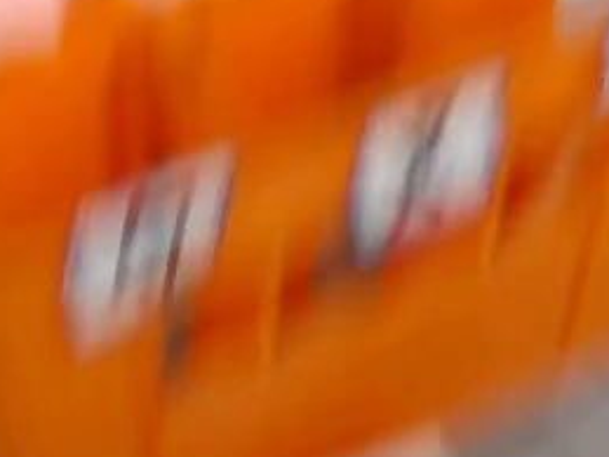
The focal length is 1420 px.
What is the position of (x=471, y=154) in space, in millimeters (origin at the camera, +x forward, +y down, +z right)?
(390, -20, 45)

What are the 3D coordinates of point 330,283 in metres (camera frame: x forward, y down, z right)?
(0.388, 0.015, 0.007)

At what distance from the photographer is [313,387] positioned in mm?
407

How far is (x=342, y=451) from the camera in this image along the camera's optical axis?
430 mm

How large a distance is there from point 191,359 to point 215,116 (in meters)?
0.099

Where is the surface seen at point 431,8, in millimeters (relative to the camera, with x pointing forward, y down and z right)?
(436, -67, 38)

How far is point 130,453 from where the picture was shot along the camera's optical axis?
37.7 cm

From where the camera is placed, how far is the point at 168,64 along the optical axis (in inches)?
16.97

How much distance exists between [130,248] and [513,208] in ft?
0.432

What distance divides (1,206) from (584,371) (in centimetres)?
19.8

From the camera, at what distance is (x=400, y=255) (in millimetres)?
398

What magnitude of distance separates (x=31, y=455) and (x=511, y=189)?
158mm

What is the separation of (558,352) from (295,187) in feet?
0.477

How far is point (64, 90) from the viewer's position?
1.373 feet

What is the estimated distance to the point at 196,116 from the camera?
43.9 centimetres

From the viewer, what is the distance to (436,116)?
0.375 m

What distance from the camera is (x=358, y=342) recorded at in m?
0.408
